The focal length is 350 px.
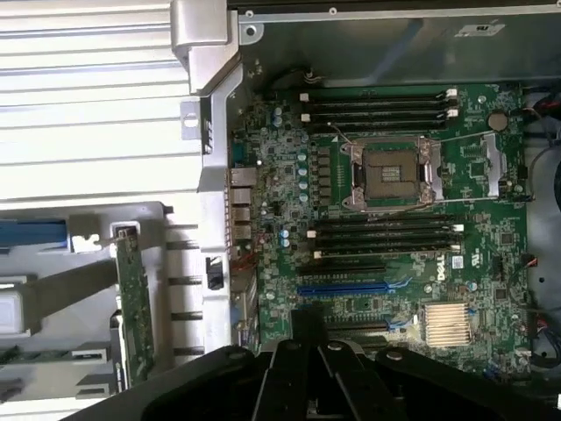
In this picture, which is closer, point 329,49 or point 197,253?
point 329,49

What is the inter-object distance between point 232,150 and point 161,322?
7.95 inches

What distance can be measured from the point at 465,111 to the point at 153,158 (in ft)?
1.090

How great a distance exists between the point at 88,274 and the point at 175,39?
0.240m

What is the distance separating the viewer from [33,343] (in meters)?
0.373

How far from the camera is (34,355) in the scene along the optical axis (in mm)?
364

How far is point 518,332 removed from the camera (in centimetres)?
35.7

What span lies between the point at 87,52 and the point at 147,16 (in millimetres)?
77

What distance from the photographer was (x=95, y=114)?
37.5 centimetres

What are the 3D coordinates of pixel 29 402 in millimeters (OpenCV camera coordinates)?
(-278, 209, 380)

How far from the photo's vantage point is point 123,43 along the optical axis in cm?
36.9

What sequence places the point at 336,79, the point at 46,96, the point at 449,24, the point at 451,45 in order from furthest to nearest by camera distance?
the point at 46,96, the point at 336,79, the point at 451,45, the point at 449,24

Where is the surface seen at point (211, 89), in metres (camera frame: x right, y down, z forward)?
(-0.043, -0.080, 0.219)

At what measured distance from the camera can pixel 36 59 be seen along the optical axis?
0.372m

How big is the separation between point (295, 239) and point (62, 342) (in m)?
0.279

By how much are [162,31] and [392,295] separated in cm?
37.2

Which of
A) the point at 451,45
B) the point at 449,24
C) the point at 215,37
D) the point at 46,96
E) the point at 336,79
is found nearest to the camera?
the point at 215,37

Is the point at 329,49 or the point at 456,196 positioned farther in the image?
the point at 456,196

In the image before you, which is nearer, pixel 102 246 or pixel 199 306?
pixel 102 246

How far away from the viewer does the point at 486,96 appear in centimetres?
35.2

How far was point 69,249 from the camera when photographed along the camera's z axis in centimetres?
33.2

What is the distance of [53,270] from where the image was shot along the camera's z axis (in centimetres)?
37.2

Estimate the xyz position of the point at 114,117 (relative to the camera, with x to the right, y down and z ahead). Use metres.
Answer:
(-0.181, -0.106, 0.375)
